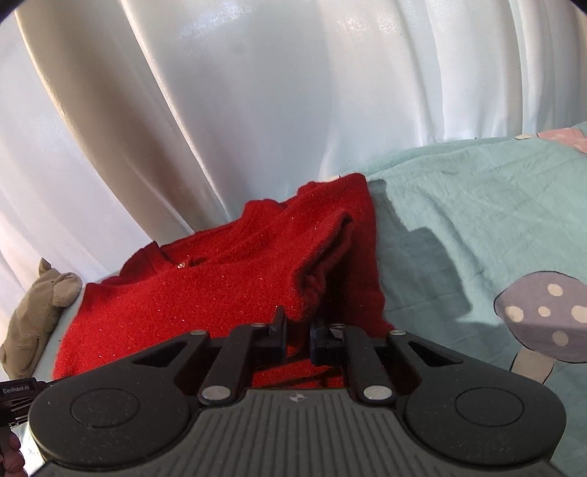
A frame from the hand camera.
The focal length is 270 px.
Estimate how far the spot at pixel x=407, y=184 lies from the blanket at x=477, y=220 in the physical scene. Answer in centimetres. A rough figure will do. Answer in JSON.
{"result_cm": 9}
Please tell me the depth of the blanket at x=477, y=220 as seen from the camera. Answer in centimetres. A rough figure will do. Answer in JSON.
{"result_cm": 21}
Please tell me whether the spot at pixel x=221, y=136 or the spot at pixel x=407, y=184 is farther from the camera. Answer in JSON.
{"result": "spot at pixel x=221, y=136"}
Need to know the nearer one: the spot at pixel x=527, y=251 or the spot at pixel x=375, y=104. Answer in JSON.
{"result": "spot at pixel x=527, y=251"}
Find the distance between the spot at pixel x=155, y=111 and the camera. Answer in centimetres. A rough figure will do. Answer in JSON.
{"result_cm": 30}
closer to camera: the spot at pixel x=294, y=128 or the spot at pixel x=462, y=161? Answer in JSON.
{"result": "spot at pixel x=462, y=161"}
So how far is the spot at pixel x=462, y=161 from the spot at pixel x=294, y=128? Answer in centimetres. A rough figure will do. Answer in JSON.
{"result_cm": 22}
